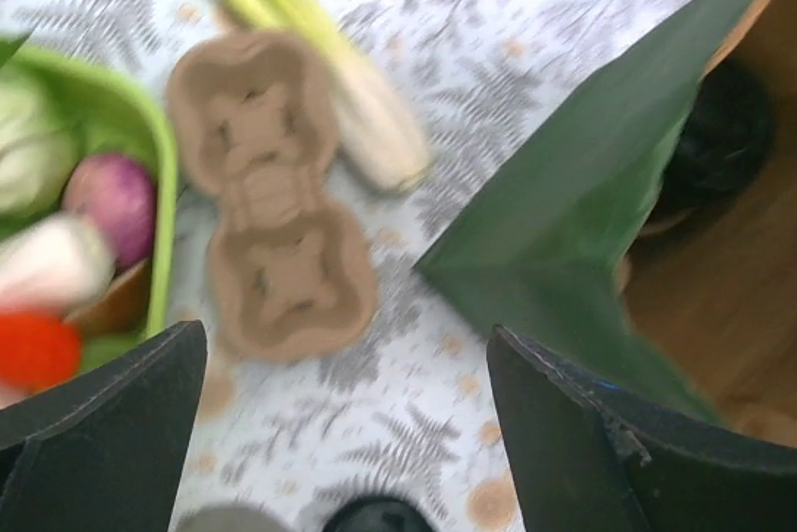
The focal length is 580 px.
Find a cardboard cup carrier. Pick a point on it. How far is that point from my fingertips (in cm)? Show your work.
Where the fingertips would meet: pixel (346, 337), depth ≈ 14.9 cm
Cardboard cup carrier: pixel (279, 197), depth ≈ 37.5 cm
Forward = object depth − fingertip depth = 37.5 − 14.9 = 22.6 cm
Right of the fingertips ≈ -4.6 cm
Down from the fingertips ≈ -6.4 cm
Total distance = √(forward² + right² + down²) = √(22.6² + (-4.6)² + (-6.4)²) = 23.9 cm
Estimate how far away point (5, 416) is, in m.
0.085
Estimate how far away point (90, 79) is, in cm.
35.1
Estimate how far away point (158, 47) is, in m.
0.431
